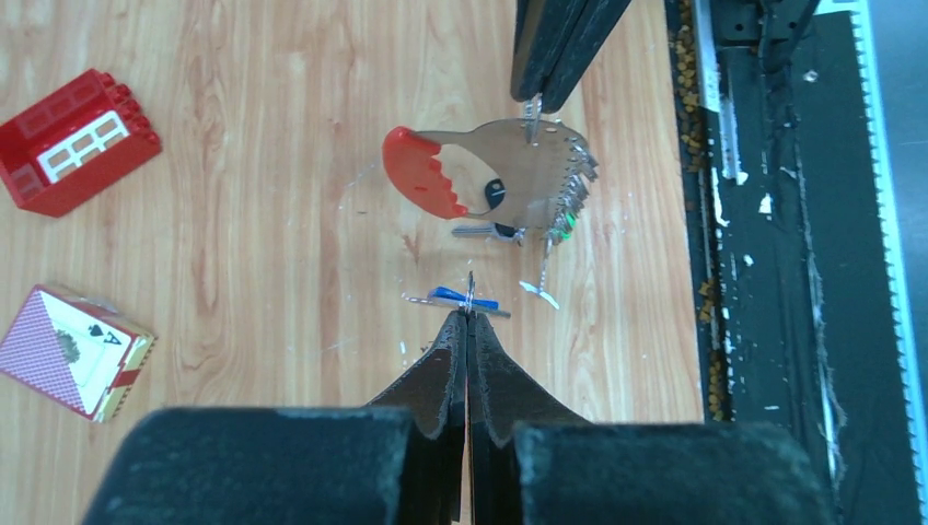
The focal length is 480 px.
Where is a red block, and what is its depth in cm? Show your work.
Pixel: (79, 139)
Edges: (43, 100), (100, 190)
Span in pixels = sqrt((100 - 43)^2 + (190 - 100)^2) = 107 px
Actual span ≈ 7.5 cm
Distance = focal length * actual span / span in pixels = 480 * 7.5 / 107 = 33.6 cm
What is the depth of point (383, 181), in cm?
36.1
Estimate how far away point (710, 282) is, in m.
0.352
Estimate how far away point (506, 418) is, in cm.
7.3
